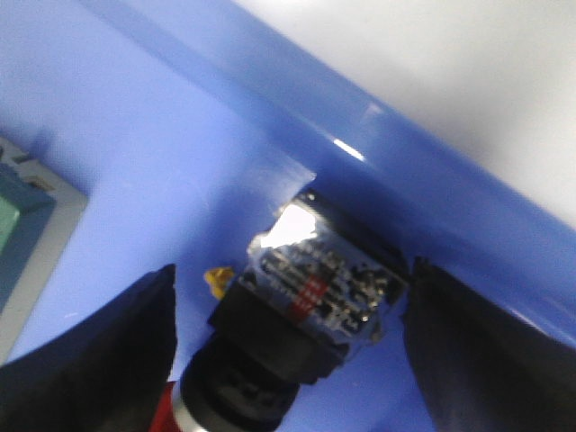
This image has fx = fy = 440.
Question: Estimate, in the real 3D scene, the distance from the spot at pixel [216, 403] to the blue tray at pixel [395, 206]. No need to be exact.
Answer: In the real scene, the spot at pixel [216, 403] and the blue tray at pixel [395, 206] are separated by 0.07 m, point to point.

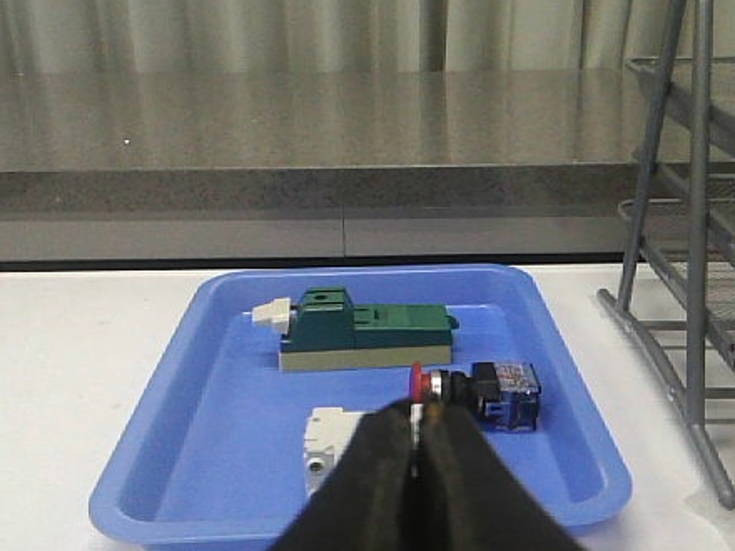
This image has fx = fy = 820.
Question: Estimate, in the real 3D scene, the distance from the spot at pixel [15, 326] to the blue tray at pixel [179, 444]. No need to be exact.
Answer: In the real scene, the spot at pixel [15, 326] and the blue tray at pixel [179, 444] are separated by 0.25 m, point to point.

